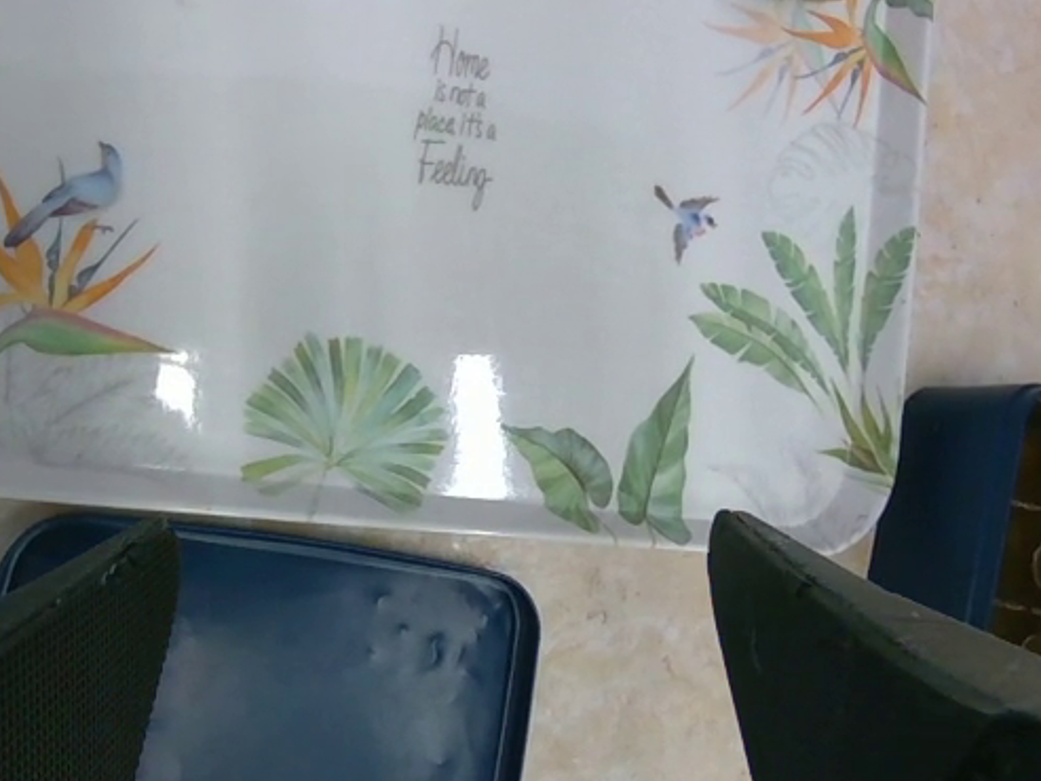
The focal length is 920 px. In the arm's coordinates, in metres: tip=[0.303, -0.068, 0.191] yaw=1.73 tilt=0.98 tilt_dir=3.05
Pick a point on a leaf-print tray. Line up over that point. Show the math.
Leaf-print tray: at (313, 216)
Where the gripper would land: (268, 508)
Offset right in the picture ≈ 0.013 m
Offset up in the picture ≈ 0.099 m
Picture right, in the arm's axes = (cos(yaw), sin(yaw)) = (cos(1.73), sin(1.73)) = (-0.159, 0.987)
Picture up, in the arm's axes = (-sin(yaw), cos(yaw)) = (-0.987, -0.159)
Move = offset right * picture right + offset up * picture up = 0.013 * (-0.159, 0.987) + 0.099 * (-0.987, -0.159) = (-0.100, -0.003) m
New position = tip + move = (0.303, -0.068) + (-0.100, -0.003) = (0.203, -0.071) m
Length of the move = sqrt((-0.100)^2 + (-0.003)^2) = 0.100 m
Already lined up (within 0.02 m)? 0.100 >= 0.02, so no
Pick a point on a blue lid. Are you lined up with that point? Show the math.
Blue lid: at (338, 725)
Where the gripper would land: (268, 508)
Offset right in the picture ≈ 0.028 m
Offset up in the picture ≈ -0.076 m
Picture right, in the arm's axes = (cos(yaw), sin(yaw)) = (cos(1.73), sin(1.73)) = (-0.159, 0.987)
Picture up, in the arm's axes = (-sin(yaw), cos(yaw)) = (-0.987, -0.159)
Move = offset right * picture right + offset up * picture up = 0.028 * (-0.159, 0.987) + (-0.076) * (-0.987, -0.159) = (0.071, 0.040) m
New position = tip + move = (0.303, -0.068) + (0.071, 0.040) = (0.374, -0.028) m
Length of the move = sqrt(0.071^2 + 0.040^2) = 0.081 m
Lined up (within 0.02 m)? 0.081 >= 0.02, so no
